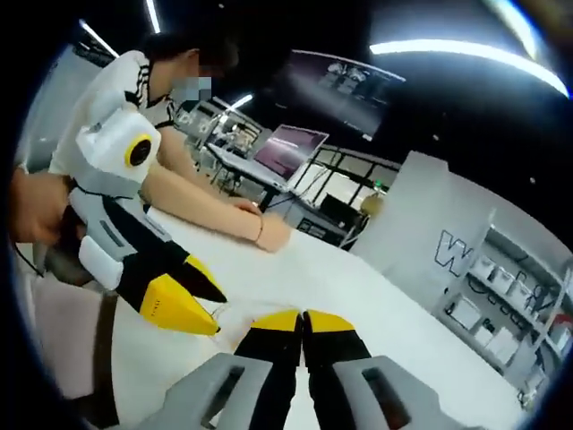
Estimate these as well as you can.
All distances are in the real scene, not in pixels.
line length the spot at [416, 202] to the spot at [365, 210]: 84 centimeters
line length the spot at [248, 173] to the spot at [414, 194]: 278 centimeters
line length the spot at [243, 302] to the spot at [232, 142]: 510 centimeters
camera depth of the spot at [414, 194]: 250 centimeters
